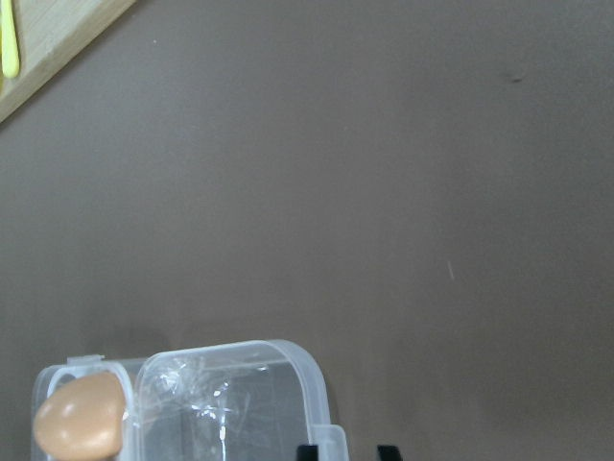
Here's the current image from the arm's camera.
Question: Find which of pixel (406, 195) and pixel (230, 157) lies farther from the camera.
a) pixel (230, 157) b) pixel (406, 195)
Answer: a

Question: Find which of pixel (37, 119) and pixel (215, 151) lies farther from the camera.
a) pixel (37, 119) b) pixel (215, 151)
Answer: a

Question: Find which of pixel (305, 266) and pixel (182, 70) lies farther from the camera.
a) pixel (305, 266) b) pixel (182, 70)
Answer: b

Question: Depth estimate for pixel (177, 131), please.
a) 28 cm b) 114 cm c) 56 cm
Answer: a

